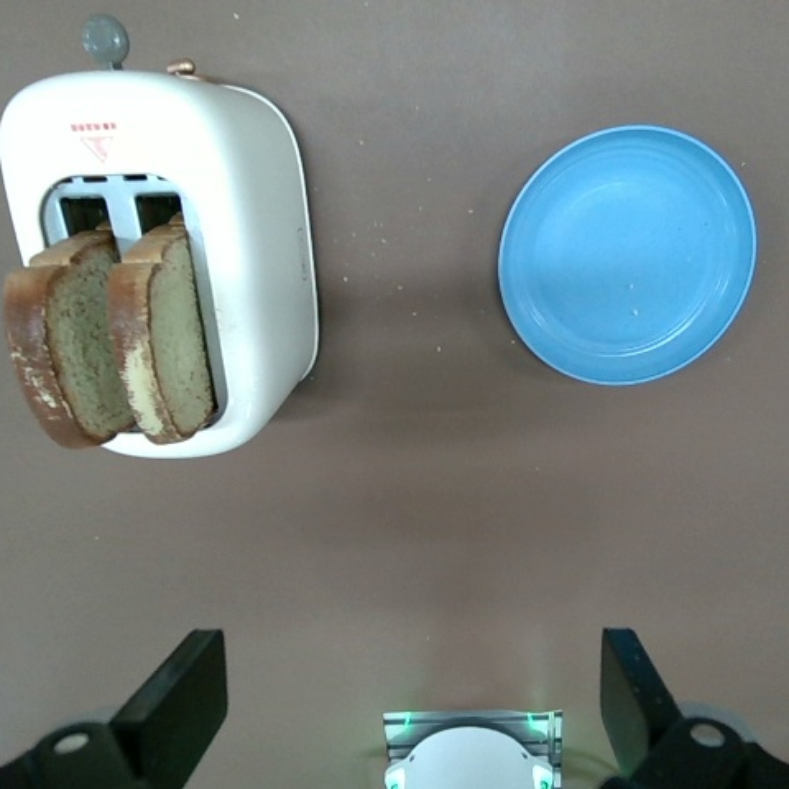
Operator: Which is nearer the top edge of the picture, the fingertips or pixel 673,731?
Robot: The fingertips
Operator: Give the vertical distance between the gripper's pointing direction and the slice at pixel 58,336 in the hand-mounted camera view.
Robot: 8.1 cm up
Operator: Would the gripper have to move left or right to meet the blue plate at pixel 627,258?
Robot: Right
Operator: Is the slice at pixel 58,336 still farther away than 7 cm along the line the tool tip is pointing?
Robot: Yes
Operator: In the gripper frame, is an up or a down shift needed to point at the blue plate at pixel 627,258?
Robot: Up
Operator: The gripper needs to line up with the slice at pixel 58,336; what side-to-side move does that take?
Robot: 18.4 cm to the left
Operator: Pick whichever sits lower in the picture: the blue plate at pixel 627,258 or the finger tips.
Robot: The finger tips
